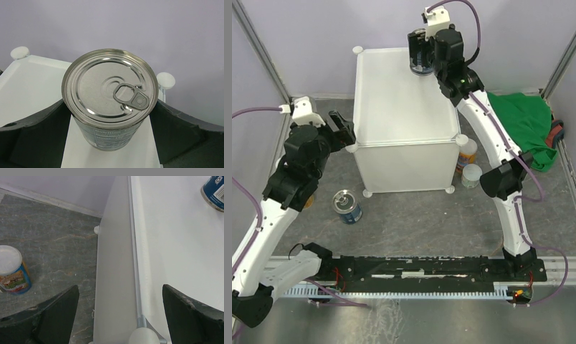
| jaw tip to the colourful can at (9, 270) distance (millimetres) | 272 |
